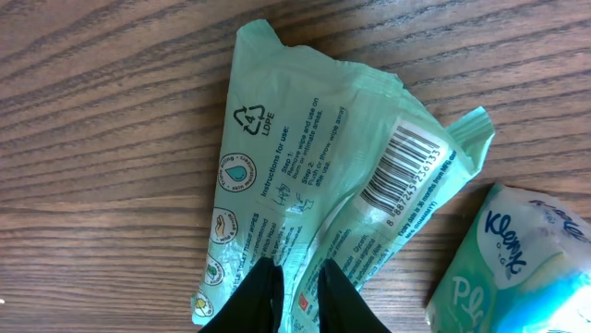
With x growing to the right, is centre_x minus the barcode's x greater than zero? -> No
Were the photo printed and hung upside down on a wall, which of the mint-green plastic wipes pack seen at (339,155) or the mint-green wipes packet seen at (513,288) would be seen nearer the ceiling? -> The mint-green wipes packet
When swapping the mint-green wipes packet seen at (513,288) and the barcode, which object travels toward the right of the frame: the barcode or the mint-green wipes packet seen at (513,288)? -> The barcode
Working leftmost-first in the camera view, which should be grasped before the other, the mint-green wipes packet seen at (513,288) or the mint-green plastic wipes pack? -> The mint-green plastic wipes pack
